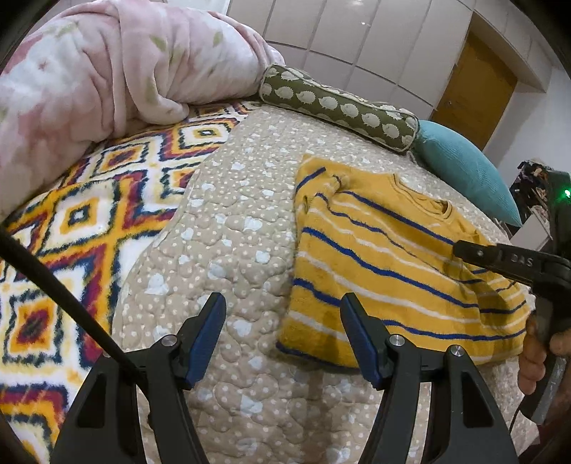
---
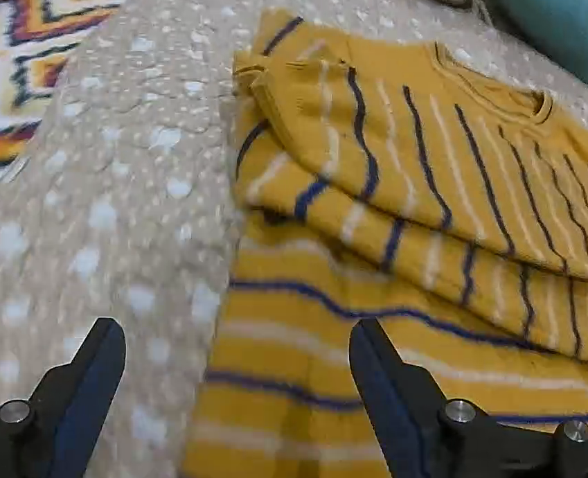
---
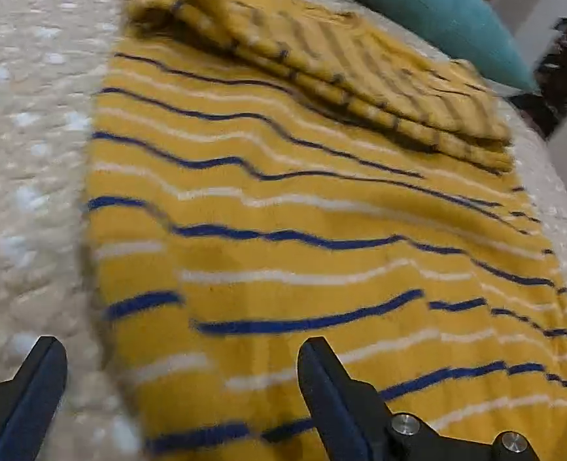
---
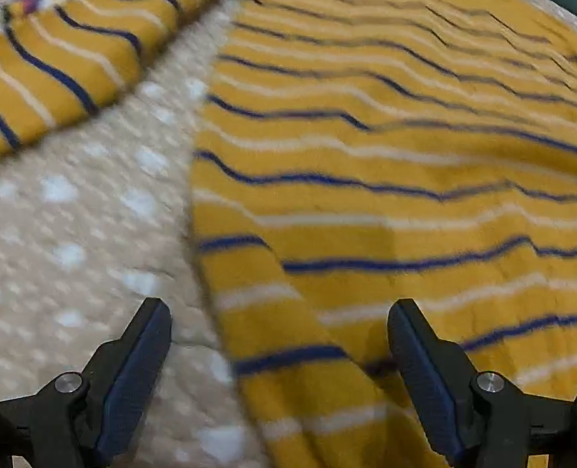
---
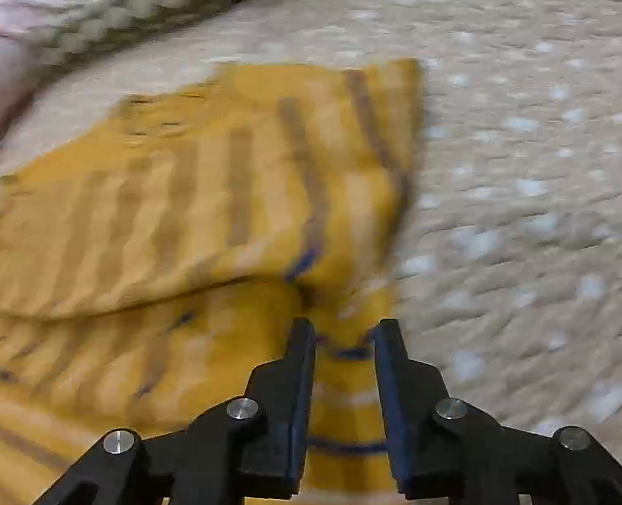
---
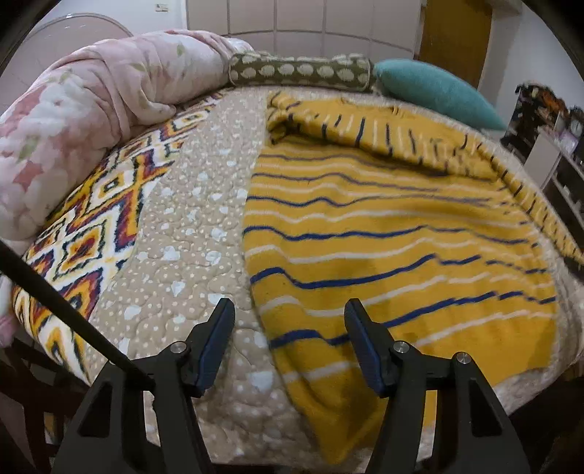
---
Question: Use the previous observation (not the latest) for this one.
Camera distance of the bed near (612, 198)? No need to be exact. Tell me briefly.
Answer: Looks like 0.16 m.

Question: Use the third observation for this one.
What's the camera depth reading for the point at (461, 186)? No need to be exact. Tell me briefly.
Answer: Looks like 0.31 m.

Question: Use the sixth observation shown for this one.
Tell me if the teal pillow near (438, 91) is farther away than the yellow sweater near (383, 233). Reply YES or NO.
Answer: YES.

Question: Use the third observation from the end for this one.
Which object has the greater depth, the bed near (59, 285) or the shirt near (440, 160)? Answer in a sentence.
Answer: The shirt is farther.

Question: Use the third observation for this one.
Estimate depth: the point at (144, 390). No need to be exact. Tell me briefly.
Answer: Close to 0.10 m.

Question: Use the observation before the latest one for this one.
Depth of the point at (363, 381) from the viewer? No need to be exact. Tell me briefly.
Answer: Approximately 0.16 m.

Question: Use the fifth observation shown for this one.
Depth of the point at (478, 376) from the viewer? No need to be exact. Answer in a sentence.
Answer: It's 0.15 m away.

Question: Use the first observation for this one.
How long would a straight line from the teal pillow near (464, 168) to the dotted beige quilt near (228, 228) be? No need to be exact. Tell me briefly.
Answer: Close to 0.55 m.

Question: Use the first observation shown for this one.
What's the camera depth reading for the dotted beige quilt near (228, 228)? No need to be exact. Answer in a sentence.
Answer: The dotted beige quilt near (228, 228) sits about 0.18 m away.

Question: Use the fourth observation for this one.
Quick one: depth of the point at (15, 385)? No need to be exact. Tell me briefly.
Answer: About 0.10 m.

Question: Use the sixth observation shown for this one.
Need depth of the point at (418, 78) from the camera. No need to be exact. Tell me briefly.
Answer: Roughly 0.39 m.

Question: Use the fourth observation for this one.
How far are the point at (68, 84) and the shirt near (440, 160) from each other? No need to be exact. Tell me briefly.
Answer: roughly 0.19 m

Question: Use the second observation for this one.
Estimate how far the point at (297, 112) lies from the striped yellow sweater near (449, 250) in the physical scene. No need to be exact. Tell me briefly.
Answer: About 0.11 m.

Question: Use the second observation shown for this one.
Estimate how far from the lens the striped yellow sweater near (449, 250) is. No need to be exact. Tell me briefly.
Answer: Around 0.21 m.

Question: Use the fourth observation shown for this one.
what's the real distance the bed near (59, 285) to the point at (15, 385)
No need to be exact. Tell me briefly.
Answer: Straight line: 0.04 m.

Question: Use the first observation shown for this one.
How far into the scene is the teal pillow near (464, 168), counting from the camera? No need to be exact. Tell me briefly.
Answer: Depth: 0.38 m.

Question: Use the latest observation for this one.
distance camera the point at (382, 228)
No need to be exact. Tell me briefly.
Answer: Roughly 0.18 m from the viewpoint.

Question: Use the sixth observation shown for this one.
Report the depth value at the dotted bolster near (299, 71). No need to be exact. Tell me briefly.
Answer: Looks like 0.46 m.

